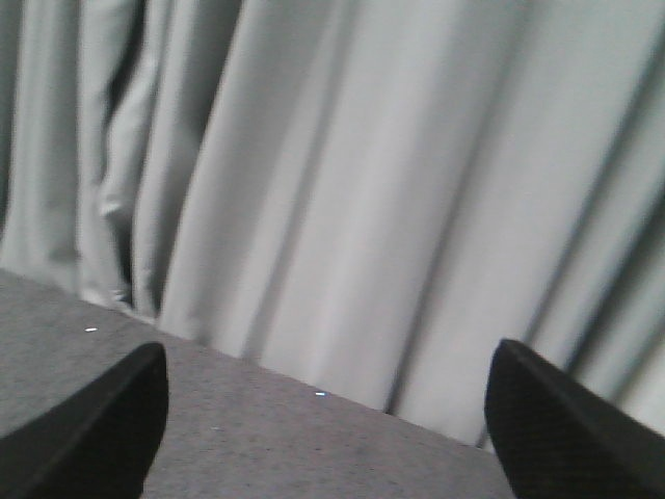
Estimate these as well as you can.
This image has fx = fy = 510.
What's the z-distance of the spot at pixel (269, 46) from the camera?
The camera sees the spot at pixel (269, 46) at a depth of 499 mm.

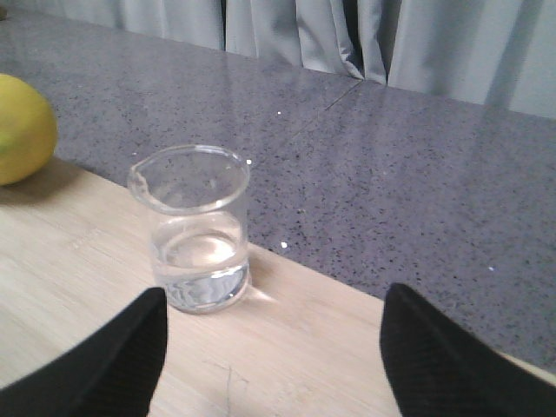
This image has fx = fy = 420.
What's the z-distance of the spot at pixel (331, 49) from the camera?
The camera sees the spot at pixel (331, 49) at a depth of 503 mm.

